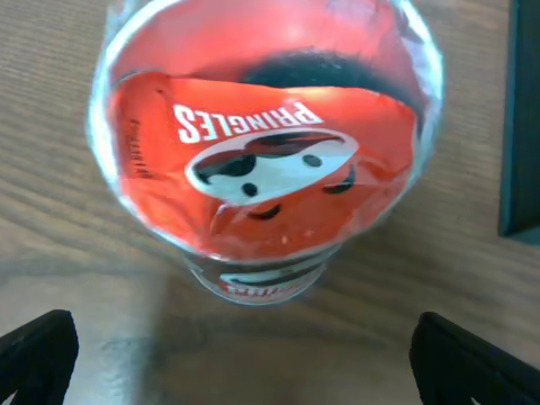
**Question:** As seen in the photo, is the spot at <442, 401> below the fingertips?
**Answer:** yes

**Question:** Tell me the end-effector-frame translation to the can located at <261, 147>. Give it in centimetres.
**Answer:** 0.5 right, 5.2 up, 0.7 back

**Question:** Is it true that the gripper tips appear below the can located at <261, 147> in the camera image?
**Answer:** yes

